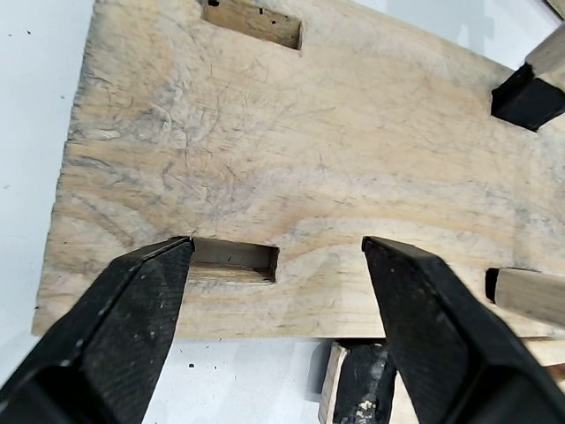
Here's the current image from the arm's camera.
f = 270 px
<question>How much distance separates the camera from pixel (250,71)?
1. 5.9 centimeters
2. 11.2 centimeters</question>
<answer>2.</answer>
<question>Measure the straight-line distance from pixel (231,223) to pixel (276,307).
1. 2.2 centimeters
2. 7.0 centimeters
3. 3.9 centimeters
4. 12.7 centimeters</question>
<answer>3.</answer>
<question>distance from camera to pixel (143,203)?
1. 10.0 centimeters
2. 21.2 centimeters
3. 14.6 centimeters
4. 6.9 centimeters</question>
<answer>1.</answer>
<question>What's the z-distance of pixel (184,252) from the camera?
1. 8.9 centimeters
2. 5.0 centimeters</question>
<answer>1.</answer>
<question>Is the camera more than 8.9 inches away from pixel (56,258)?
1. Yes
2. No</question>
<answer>2.</answer>
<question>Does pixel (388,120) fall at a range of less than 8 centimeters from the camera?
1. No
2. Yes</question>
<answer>1.</answer>
